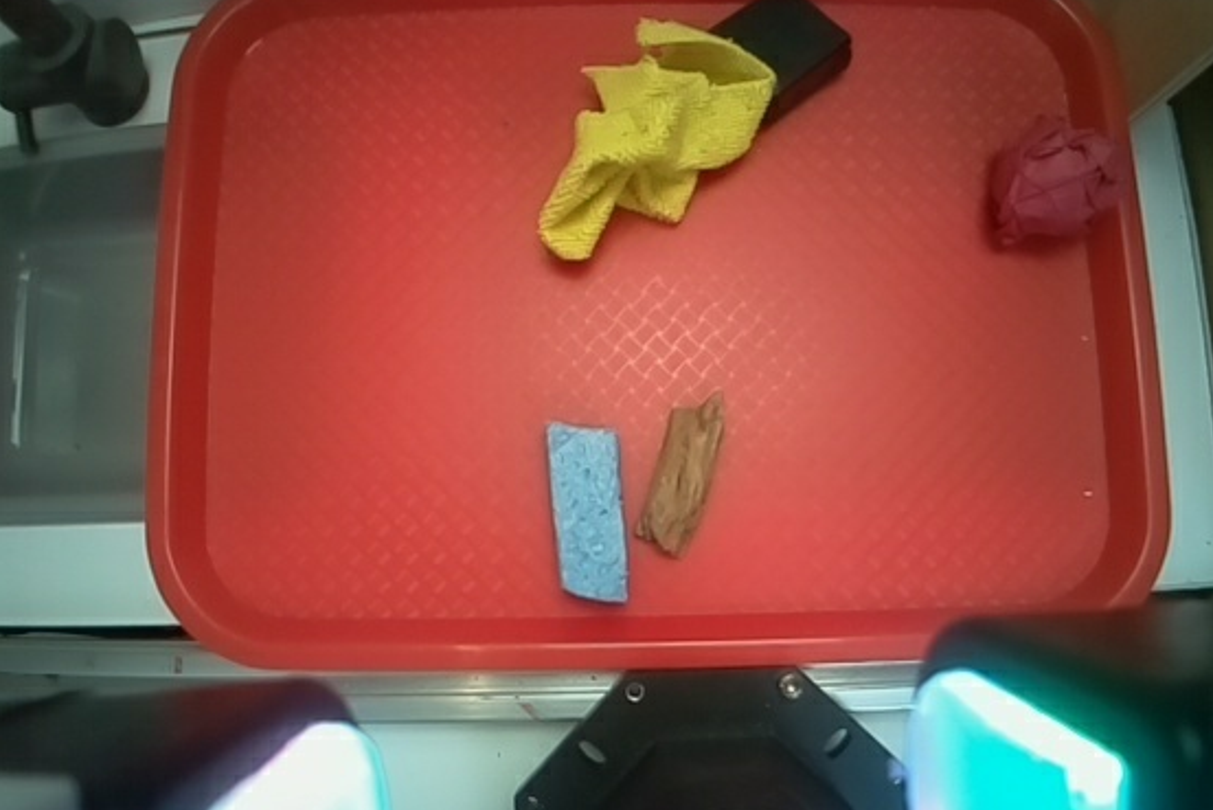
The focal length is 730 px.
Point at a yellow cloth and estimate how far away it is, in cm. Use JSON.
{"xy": [643, 135], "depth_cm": 27.7}
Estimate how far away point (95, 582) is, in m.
0.296
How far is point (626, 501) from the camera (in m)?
0.292
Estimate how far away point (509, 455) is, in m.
0.294
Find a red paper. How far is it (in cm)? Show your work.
Location: (1051, 181)
Edge pixels: (987, 186), (1120, 175)
Size in pixels = √((1120 − 987)² + (186 − 175)²) = 133 px
Real size ≈ 5.0 cm
Depth = focal length × real size ÷ size in pixels = 730 × 5.0 ÷ 133 = 27.4 cm
